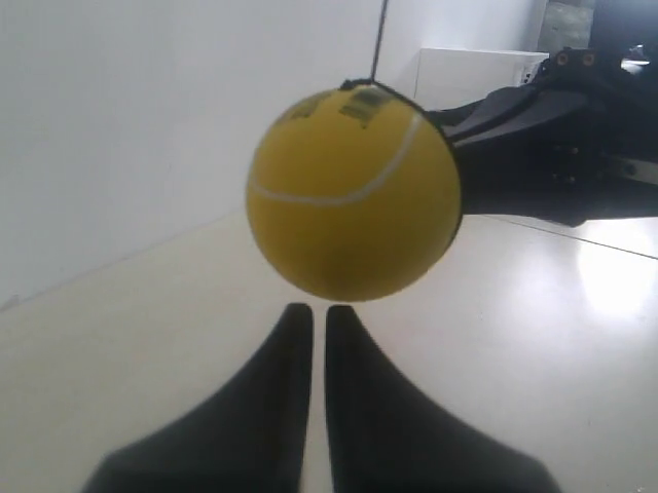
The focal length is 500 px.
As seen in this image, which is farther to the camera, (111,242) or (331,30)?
(331,30)

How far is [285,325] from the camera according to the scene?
0.333ft

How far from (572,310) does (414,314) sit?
178 mm

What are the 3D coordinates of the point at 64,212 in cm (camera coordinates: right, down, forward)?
(-26.4, -1.2, 51.2)

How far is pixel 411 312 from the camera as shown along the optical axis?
20.82 inches

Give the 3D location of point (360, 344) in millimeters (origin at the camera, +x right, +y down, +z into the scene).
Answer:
(6, 23, 95)

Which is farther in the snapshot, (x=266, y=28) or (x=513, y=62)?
(x=513, y=62)

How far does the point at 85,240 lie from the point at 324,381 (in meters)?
0.508

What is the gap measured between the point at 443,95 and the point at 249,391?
1170 millimetres

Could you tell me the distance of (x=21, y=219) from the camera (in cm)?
47.7

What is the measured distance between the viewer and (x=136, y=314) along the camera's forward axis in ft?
1.633

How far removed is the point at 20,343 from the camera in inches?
17.59

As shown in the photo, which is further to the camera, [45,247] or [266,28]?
[266,28]

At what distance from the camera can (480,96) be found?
1136 mm

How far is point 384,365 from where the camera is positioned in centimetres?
8.7

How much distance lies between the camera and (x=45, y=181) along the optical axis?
19.11 inches

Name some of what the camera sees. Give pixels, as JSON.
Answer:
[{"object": "ball", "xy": [355, 191]}]

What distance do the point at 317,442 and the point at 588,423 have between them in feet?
0.702
